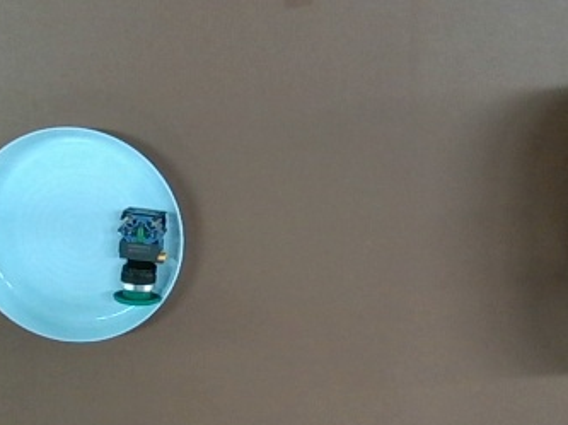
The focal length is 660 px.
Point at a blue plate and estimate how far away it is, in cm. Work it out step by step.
Position in the image: (48, 200)
Opposite edges: (72, 128), (72, 340)
Size in pixels = 340 - 128 = 212 px
Actual size: about 18.2 cm
Depth = focal length * actual size / size in pixels = 660 * 18.2 / 212 = 56.7 cm
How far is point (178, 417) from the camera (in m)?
0.600
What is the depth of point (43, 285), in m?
0.575
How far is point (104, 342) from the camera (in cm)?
58.7
